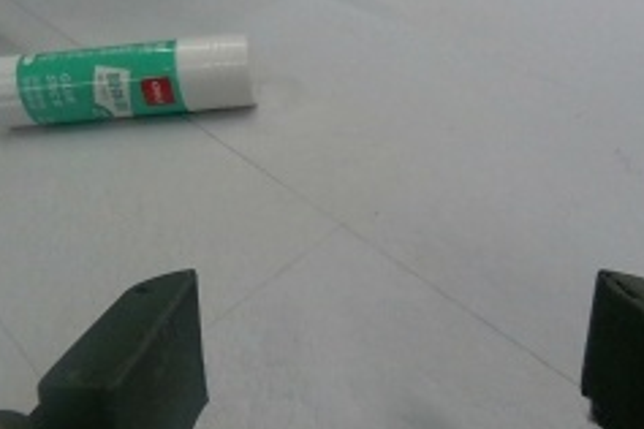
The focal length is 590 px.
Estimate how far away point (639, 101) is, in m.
0.212
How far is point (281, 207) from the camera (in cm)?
18.8
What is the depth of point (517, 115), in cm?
21.0
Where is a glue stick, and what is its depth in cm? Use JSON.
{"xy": [172, 77], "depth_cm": 20.5}
